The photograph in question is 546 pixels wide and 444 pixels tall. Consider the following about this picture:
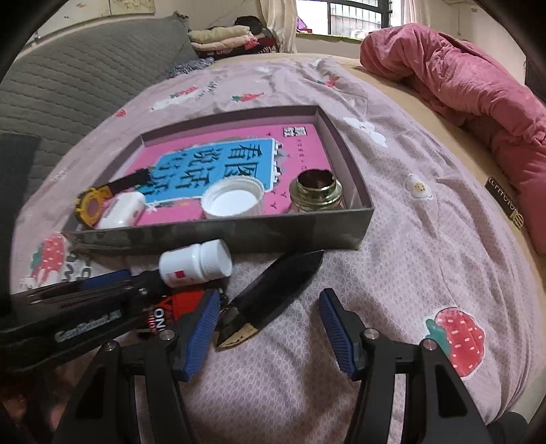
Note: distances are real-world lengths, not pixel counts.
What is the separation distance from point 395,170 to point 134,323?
0.276m

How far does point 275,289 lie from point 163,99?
681mm

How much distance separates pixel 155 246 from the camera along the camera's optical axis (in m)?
0.149

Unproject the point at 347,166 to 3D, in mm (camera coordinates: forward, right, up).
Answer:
(166, 67, 63)

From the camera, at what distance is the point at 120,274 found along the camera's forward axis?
0.489 ft

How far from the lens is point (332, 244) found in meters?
0.141

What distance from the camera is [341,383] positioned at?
95 millimetres

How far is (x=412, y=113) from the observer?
0.358 meters

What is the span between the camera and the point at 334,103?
344 millimetres

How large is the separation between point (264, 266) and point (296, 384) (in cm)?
8.1

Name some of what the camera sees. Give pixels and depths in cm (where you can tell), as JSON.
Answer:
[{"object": "white earbud case", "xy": [121, 212], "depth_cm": 16.1}, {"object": "red-black keychain", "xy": [171, 307], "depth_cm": 13.1}, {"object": "pink quilt", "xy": [471, 89]}, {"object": "white lid", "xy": [232, 198], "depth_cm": 16.5}, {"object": "strawberry-print sheet", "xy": [427, 273], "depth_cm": 12.6}, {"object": "yellow-black watch", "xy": [90, 207]}]

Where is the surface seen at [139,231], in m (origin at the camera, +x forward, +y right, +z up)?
(0.133, -0.097, 0.006)

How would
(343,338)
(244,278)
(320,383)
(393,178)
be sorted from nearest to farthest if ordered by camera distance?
(343,338) < (320,383) < (244,278) < (393,178)

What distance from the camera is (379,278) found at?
121 mm

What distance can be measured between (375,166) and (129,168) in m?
0.345

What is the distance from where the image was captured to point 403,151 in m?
0.238

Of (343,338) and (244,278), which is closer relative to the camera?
(343,338)

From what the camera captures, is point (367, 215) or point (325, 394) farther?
point (367, 215)
